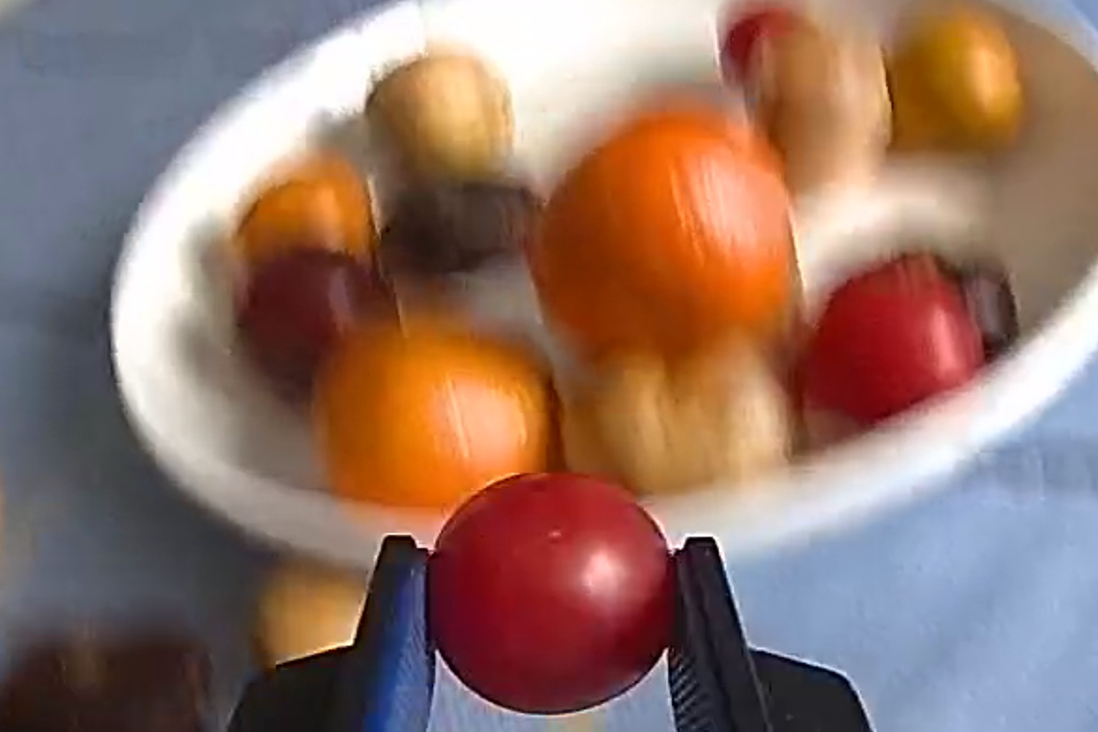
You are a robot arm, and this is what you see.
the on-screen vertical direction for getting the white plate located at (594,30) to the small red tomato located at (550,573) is down
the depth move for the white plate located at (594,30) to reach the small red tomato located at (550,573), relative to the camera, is closer
